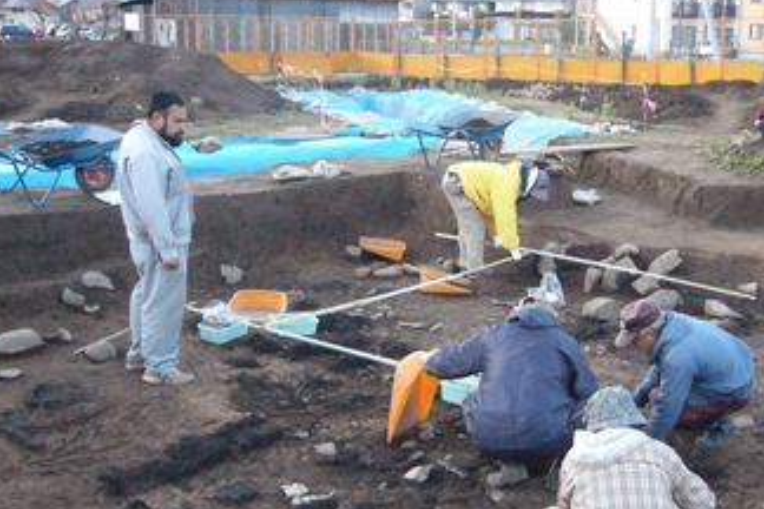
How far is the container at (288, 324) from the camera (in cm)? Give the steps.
Endpoints: (264, 322), (319, 322)
Real size ≈ 38.2 cm
Size in the image = 319 − 264 = 55 px
Focal length ≈ 1070 px
Distance = focal length × real size ÷ size in the image = 1070 × 38.2 ÷ 55 = 743.2 cm
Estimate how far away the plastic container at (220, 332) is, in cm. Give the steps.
Endpoints: (198, 333), (249, 331)
Real size ≈ 34.7 cm
Size in the image = √((249 − 198)² + (333 − 331)²) = 51 px
Distance = focal length × real size ÷ size in the image = 1070 × 34.7 ÷ 51 = 728.0 cm
